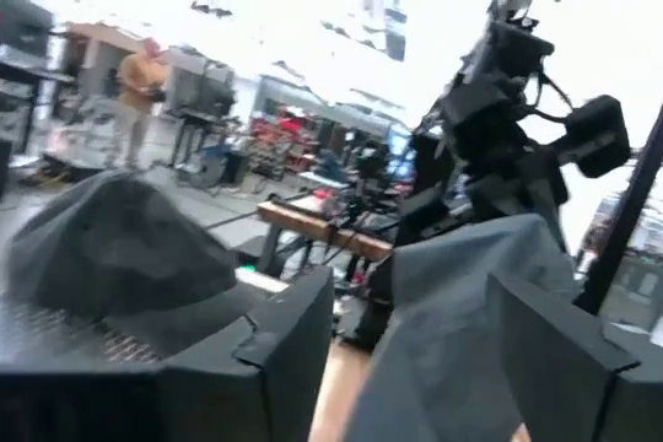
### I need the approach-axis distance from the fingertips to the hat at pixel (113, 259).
21.4 cm

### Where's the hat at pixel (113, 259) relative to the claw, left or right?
Left

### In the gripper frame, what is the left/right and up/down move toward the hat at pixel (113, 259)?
Left by 24.0 cm / down by 9.1 cm

